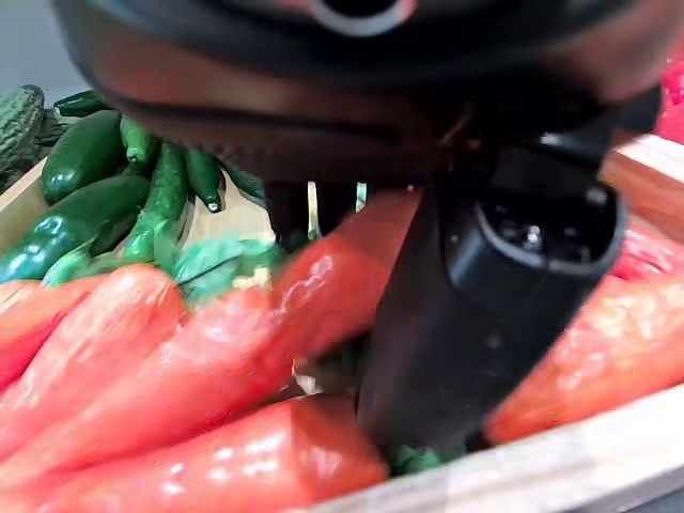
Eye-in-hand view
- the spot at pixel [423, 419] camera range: 0.07 metres
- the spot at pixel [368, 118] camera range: 0.05 metres
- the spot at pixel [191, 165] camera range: 0.28 metres
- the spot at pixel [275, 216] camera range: 0.12 metres
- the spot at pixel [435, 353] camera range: 0.06 metres
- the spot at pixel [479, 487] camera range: 0.08 metres
